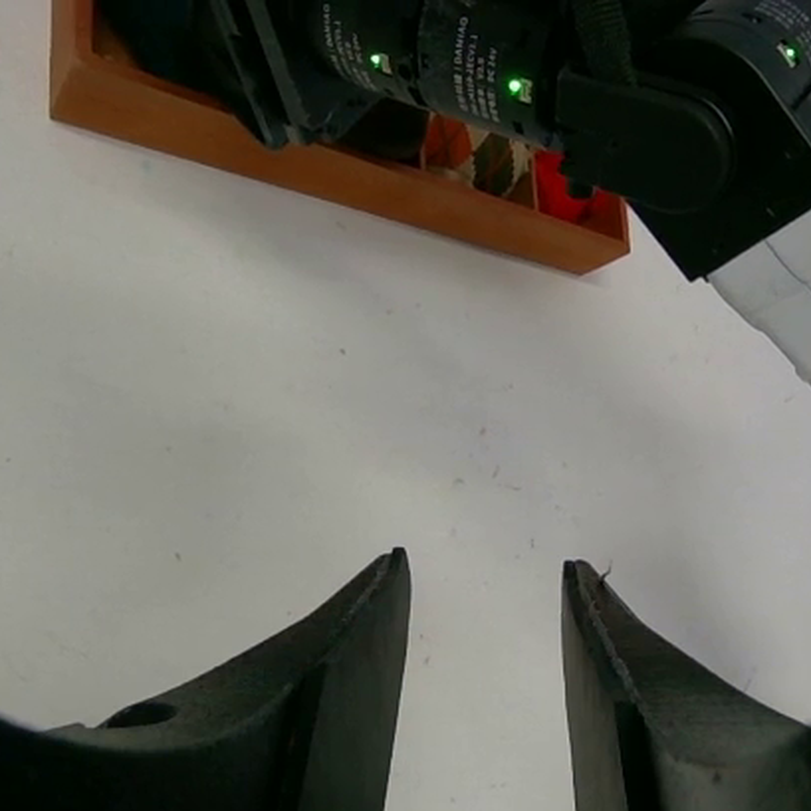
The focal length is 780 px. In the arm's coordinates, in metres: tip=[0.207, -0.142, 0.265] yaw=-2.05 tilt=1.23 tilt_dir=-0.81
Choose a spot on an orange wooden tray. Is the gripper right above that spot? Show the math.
Orange wooden tray: pixel (102, 94)
Where the gripper would land: (104, 614)
Offset right in the image ≈ -0.038 m
Offset up in the image ≈ 0.220 m
Image right, in the arm's axes = (cos(yaw), sin(yaw)) = (cos(-2.05), sin(-2.05)) = (-0.461, -0.887)
Image up, in the arm's axes = (-sin(yaw), cos(yaw)) = (0.887, -0.461)
Move = offset right * image right + offset up * image up = -0.038 * (-0.461, -0.887) + 0.220 * (0.887, -0.461) = (0.213, -0.068) m
New position = tip + move = (0.207, -0.142) + (0.213, -0.068) = (0.420, -0.210) m
Length of the move = sqrt(0.213^2 + (-0.068)^2) = 0.224 m
Lined up (within 0.02 m)? 0.224 >= 0.02, so no
